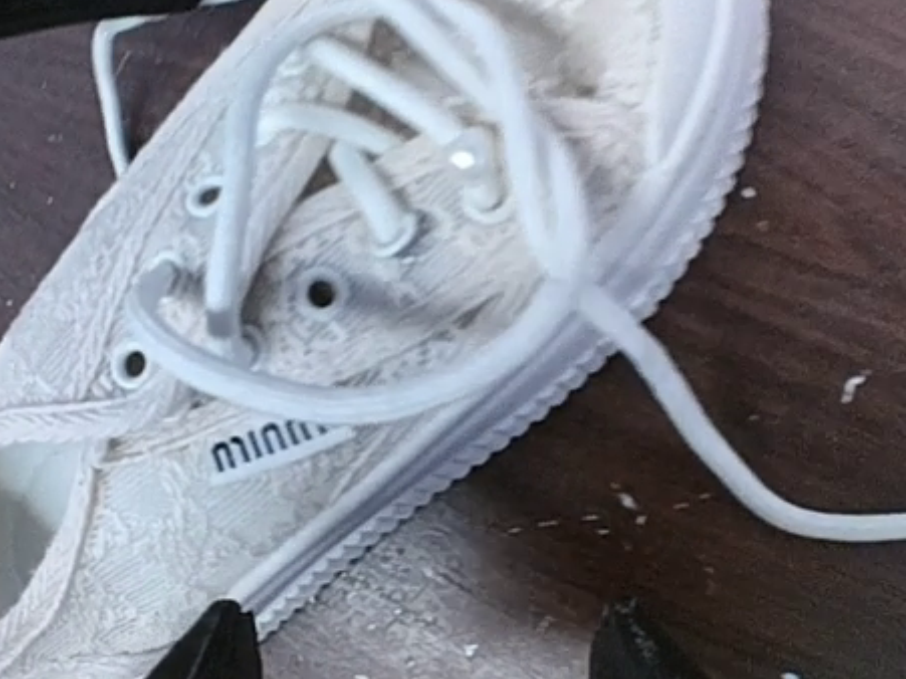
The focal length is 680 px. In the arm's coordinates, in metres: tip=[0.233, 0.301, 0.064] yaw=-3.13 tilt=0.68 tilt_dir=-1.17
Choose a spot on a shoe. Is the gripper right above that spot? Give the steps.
Shoe: pixel (428, 193)
Going straight down, the gripper lands at: (492, 560)
Offset right in the image ≈ 0.004 m
Offset up in the image ≈ 0.067 m
Image right, in the arm's axes = (cos(yaw), sin(yaw)) = (cos(-3.13), sin(-3.13)) = (-1.000, -0.012)
Image up, in the arm's axes = (-sin(yaw), cos(yaw)) = (0.012, -1.000)
Move = offset right · image right + offset up · image up = 0.004 · (-1.000, -0.012) + 0.067 · (0.012, -1.000) = (-0.003, -0.067) m
Target = tip + move = (0.233, 0.301) + (-0.003, -0.067) = (0.230, 0.234) m
Length of the move = √((-0.003)² + (-0.067)²) = 0.067 m
Lined up (within 0.02 m)? 0.067 ≥ 0.02, so no
